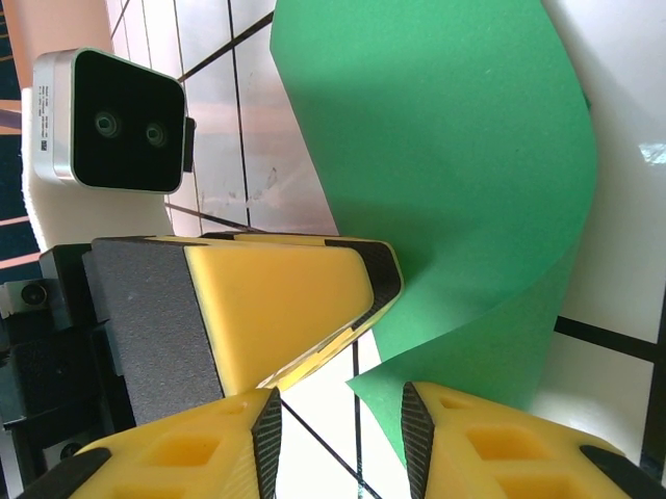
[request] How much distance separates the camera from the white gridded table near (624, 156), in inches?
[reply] 3 in
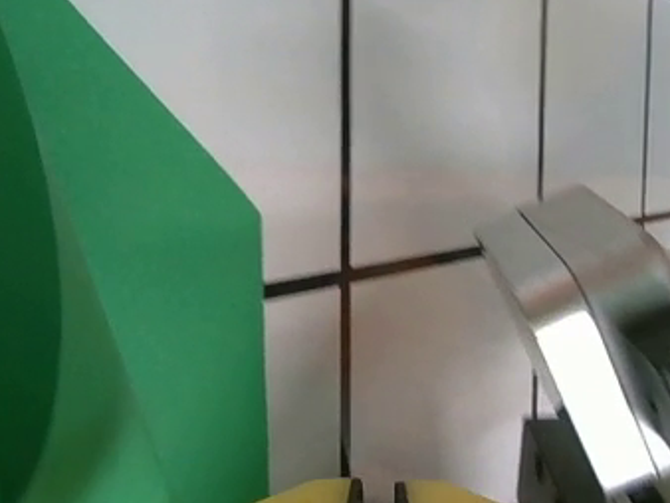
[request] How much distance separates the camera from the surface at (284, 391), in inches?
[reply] 7 in
